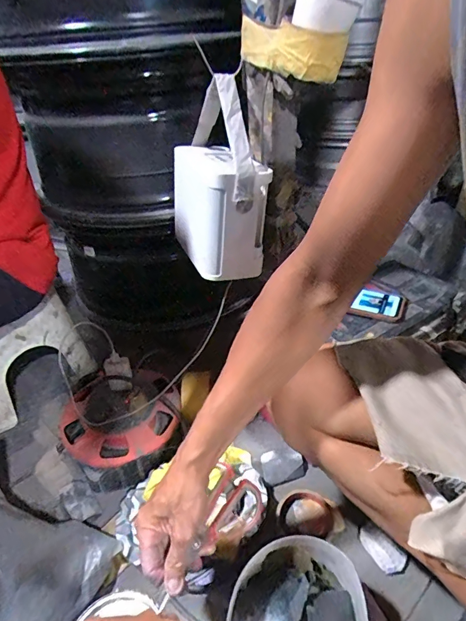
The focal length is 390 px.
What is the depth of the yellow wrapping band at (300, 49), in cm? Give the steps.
Edges: (241, 41), (344, 58)
Physical size: about 13.6 cm
Size in the image = sqrt((344 - 241)^2 + (58 - 41)^2) = 104 px
Depth = focal length * physical size / size in the image = 390 * 13.6 / 104 = 51.0 cm
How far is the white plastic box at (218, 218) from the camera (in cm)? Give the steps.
Edges: (223, 148), (223, 281)
Physical size: about 21.5 cm
Size in the image = 281 - 148 = 133 px
Depth = focal length * physical size / size in the image = 390 * 21.5 / 133 = 63.0 cm
